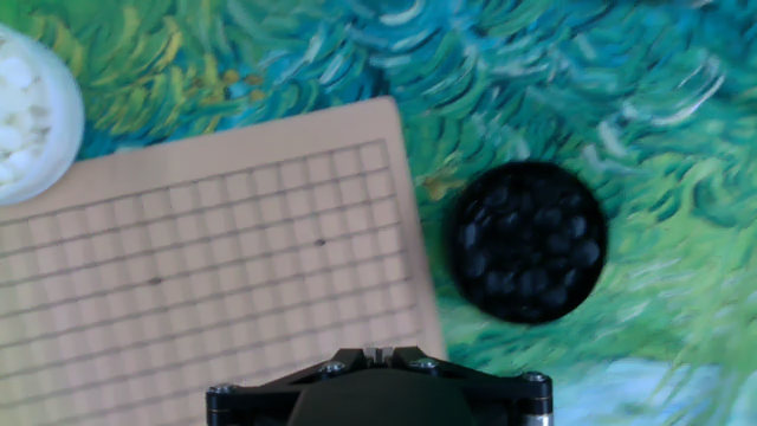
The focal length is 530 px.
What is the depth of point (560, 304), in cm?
43.1
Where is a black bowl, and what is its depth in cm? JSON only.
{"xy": [526, 238], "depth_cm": 43.1}
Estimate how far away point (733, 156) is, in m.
0.475
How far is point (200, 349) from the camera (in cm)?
44.9
